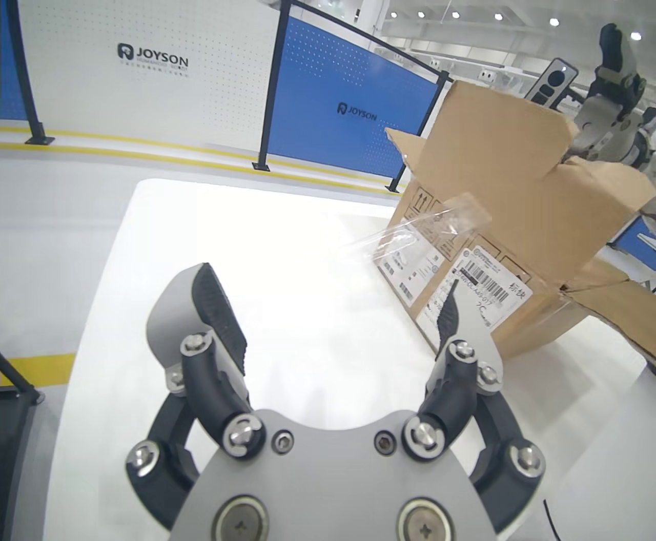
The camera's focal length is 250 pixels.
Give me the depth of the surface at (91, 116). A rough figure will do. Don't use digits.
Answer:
One hundred forty-nine centimetres.
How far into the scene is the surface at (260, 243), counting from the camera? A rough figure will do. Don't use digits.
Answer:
Thirty-nine centimetres.
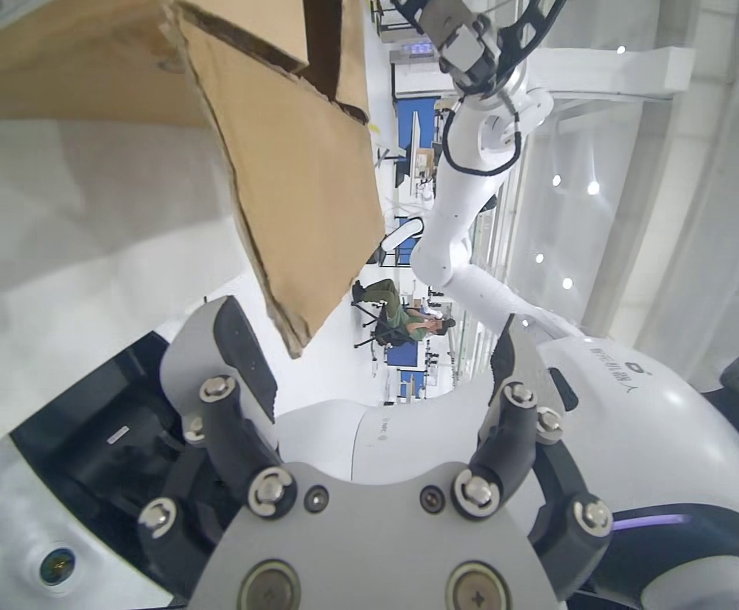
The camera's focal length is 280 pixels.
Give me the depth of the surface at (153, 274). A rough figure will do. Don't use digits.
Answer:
Twenty-three centimetres.
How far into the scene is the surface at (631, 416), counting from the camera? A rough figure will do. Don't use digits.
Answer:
Twenty-four centimetres.
